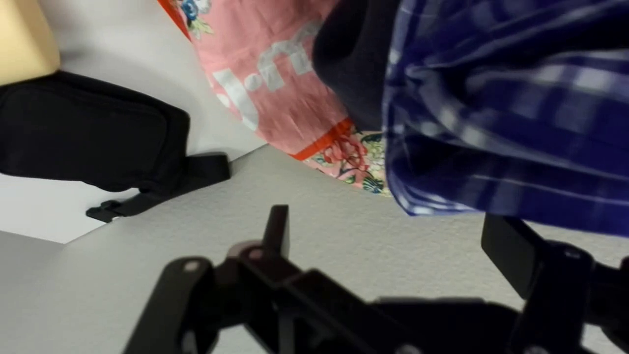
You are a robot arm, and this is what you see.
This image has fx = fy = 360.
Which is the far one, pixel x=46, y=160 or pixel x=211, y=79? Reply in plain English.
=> Pixel x=46, y=160.
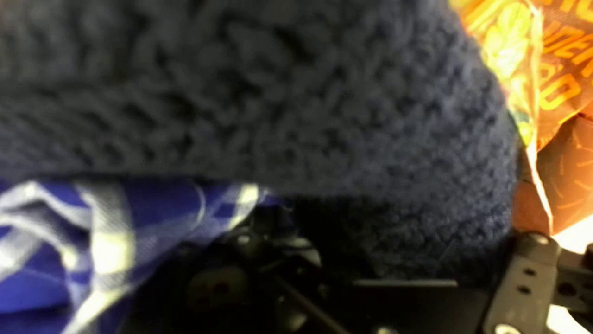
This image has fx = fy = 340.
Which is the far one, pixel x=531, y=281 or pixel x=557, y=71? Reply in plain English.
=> Pixel x=557, y=71.
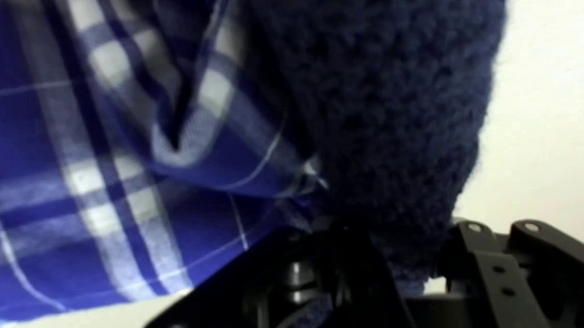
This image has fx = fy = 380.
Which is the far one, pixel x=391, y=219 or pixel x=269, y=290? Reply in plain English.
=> Pixel x=391, y=219.
